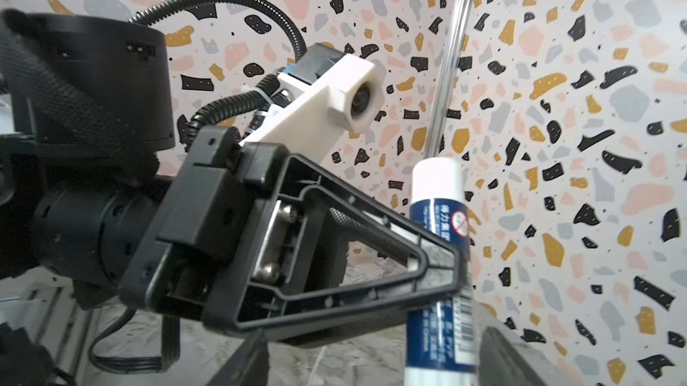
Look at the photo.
Right or left: which way to slide the gripper toward the white-ended plastic glue stick seen at column 440, row 366?
right
Let me know the depth of the white-ended plastic glue stick seen at column 440, row 366.
10.5 cm
vertical offset of the white-ended plastic glue stick seen at column 440, row 366 from the tool axis in the gripper's own frame?
down: 1.6 cm
